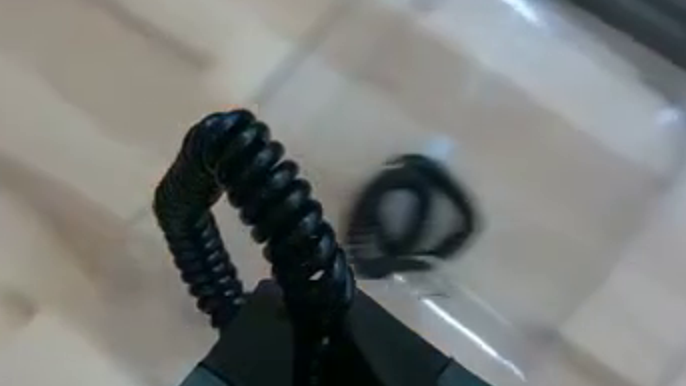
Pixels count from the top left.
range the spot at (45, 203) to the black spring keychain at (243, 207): 250 millimeters
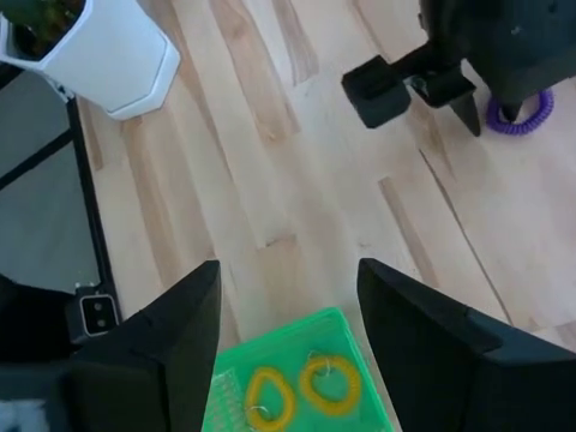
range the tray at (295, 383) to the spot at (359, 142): 228 millimeters
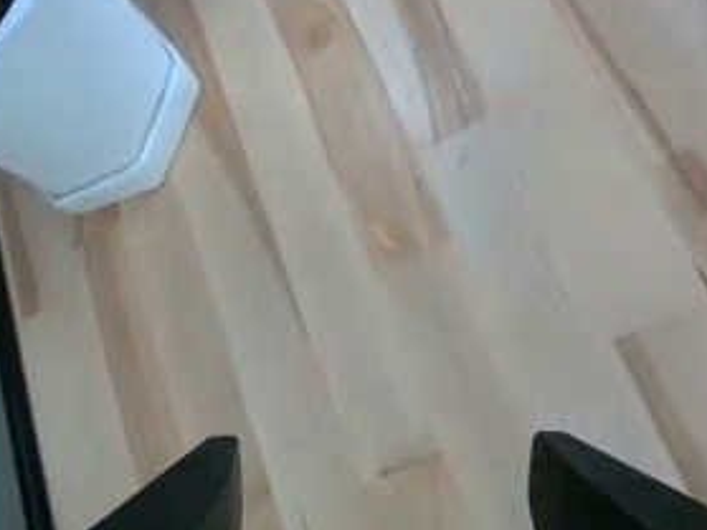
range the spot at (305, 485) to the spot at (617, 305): 169 millimeters
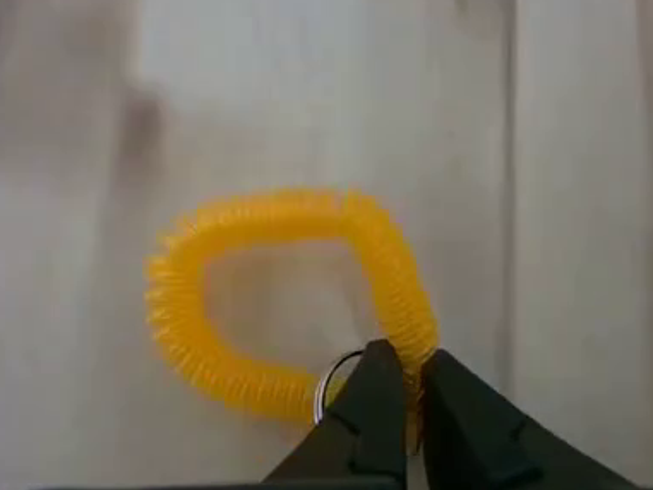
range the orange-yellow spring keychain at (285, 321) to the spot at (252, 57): 55 millimeters
